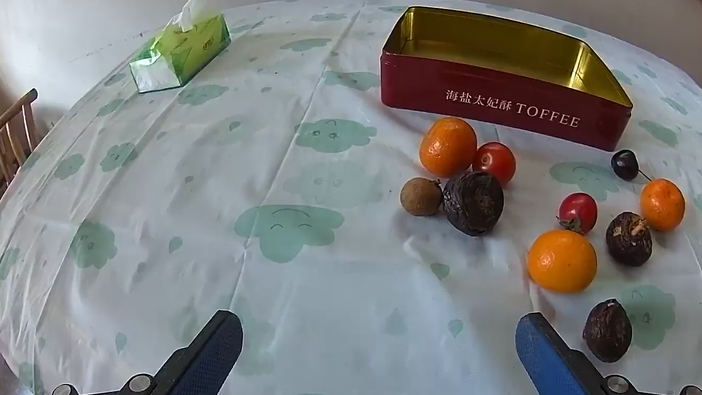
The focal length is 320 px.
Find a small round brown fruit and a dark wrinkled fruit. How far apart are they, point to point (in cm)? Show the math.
Small round brown fruit: at (422, 196), depth ≈ 18.9 cm
Dark wrinkled fruit: at (471, 196), depth ≈ 18.1 cm
Difference in the image plane ≈ 2.8 cm
Depth difference = 18.9 − 18.1 = 0.8 cm
Straight-line distance = √(difference in the image plane² + depth difference²) = √(2.8² + 0.8²) = 2.9 cm
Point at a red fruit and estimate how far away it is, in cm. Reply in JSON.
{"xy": [577, 212], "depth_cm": 17.9}
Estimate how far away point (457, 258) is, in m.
0.184
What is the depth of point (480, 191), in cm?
18.4
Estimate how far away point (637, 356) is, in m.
0.136
